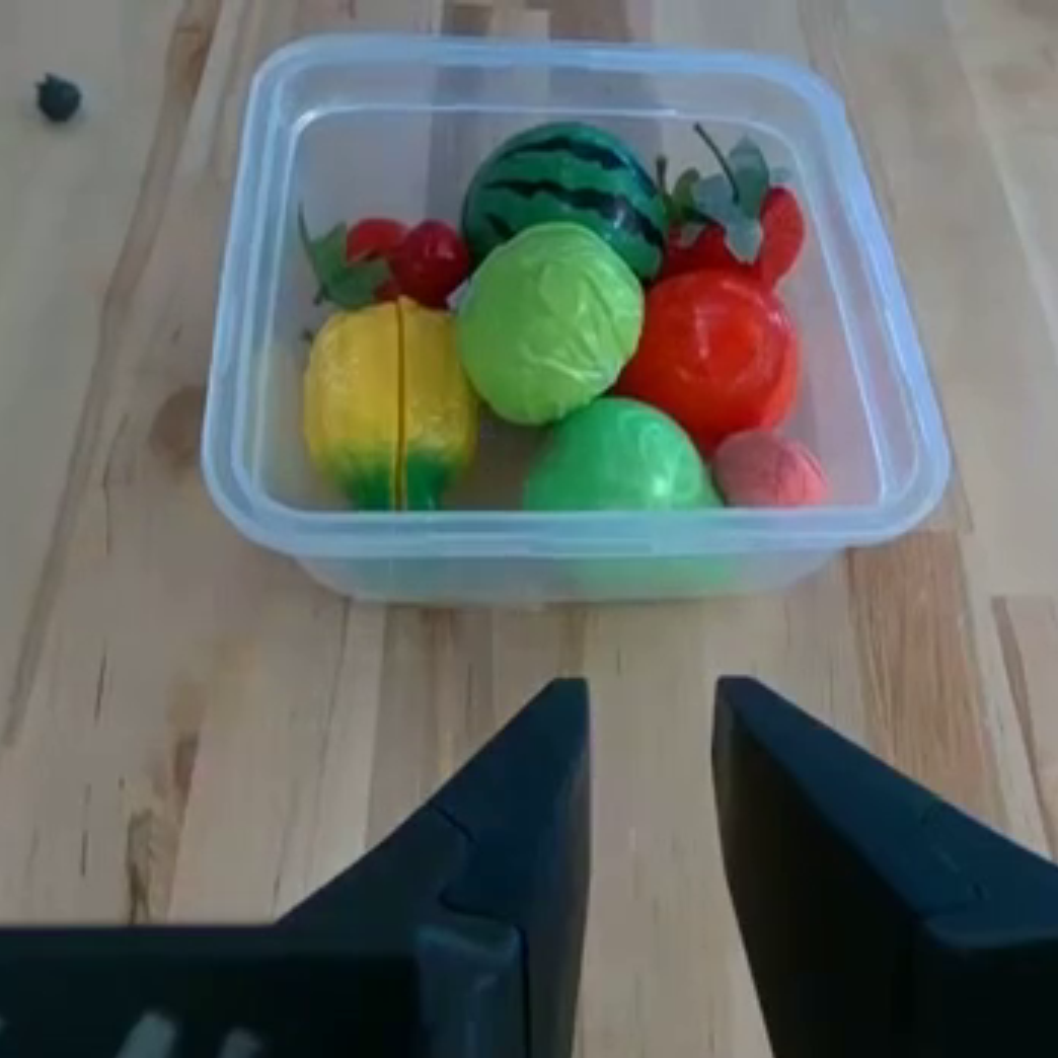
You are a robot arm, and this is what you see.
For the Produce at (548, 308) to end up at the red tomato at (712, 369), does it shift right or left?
right
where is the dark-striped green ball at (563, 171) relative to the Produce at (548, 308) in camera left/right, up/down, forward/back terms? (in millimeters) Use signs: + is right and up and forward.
+4, +47, +34
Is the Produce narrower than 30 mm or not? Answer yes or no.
no
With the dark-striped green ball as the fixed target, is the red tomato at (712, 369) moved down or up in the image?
up
